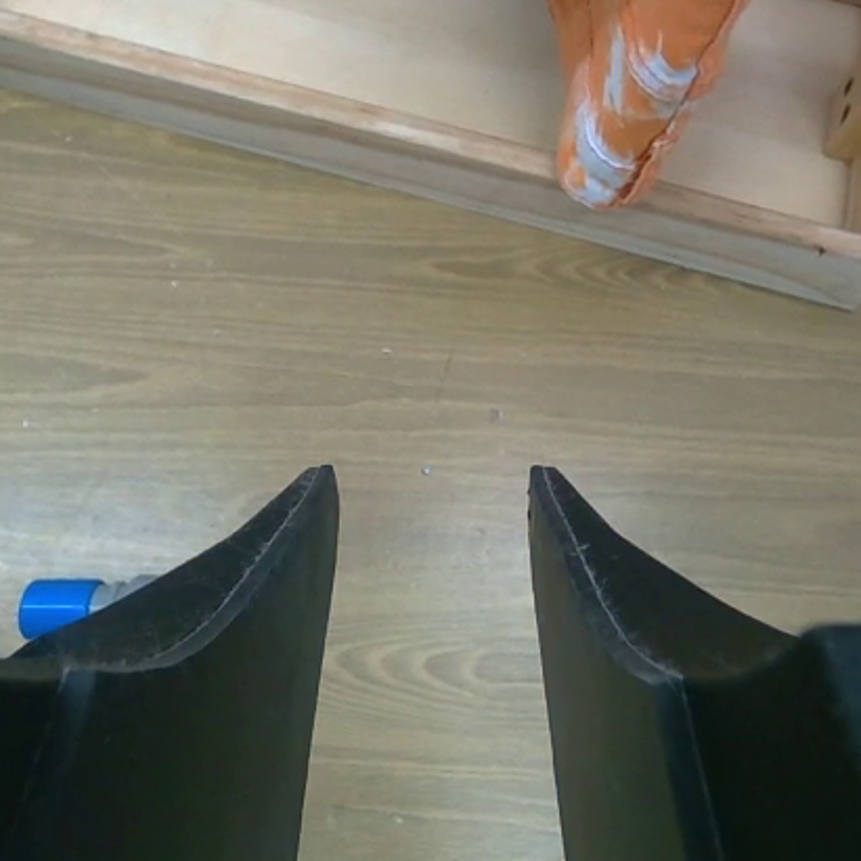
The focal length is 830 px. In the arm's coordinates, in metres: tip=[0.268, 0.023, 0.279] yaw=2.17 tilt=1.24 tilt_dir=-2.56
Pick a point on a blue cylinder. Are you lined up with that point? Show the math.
Blue cylinder: at (51, 602)
Going straight down, the gripper lands at: (418, 614)
Error right in the image: about -0.163 m
Error up in the image: about 0.002 m
Image right, in the arm's axes = (cos(yaw), sin(yaw)) = (cos(2.17), sin(2.17)) = (-0.564, 0.826)
Image up, in the arm's axes = (-sin(yaw), cos(yaw)) = (-0.826, -0.564)
Move = error right * image right + error up * image up = -0.163 * (-0.564, 0.826) + 0.002 * (-0.826, -0.564) = (0.090, -0.136) m
Goal = tip + move = (0.268, 0.023) + (0.090, -0.136) = (0.358, -0.113) m
Length of the move = sqrt(0.090^2 + (-0.136)^2) = 0.163 m
Lined up (within 0.02 m)? 0.163 >= 0.02, so no
